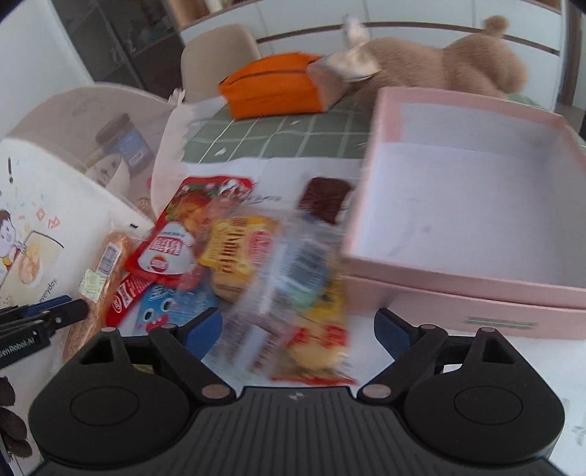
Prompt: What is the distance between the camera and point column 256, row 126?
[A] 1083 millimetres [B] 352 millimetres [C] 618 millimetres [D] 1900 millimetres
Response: B

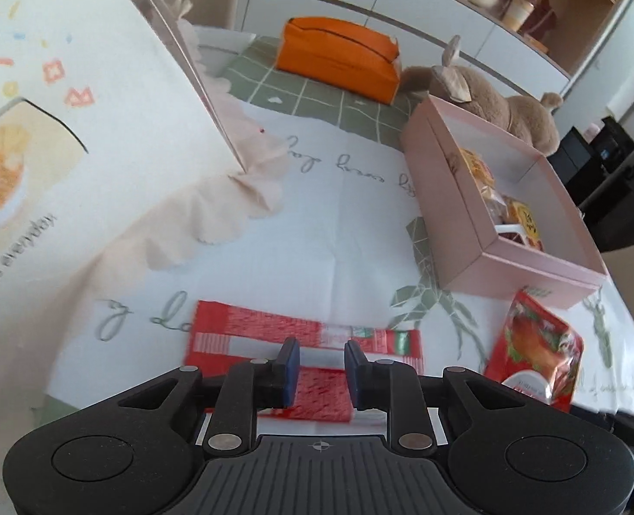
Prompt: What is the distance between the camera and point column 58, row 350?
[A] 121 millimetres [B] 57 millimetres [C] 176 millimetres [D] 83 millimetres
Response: A

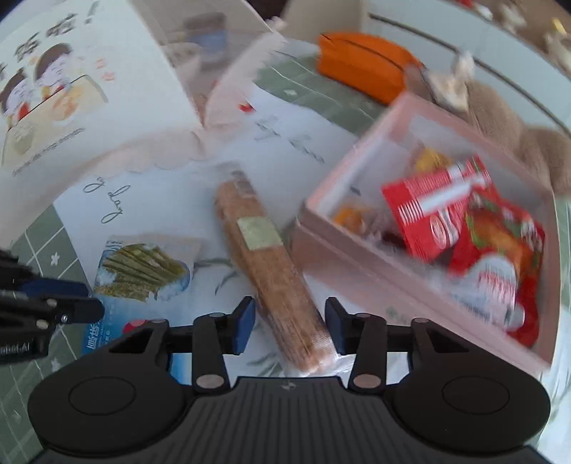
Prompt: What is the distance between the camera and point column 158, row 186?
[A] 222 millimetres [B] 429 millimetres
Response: A

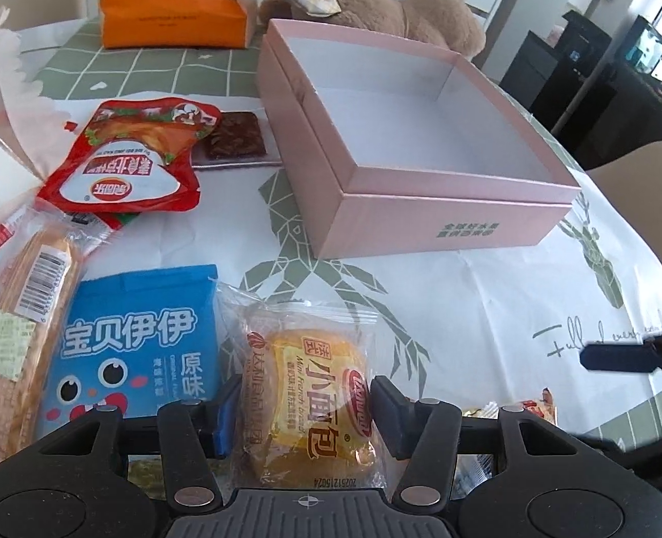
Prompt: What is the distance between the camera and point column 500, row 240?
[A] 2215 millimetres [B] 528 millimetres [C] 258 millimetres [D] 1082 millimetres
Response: C

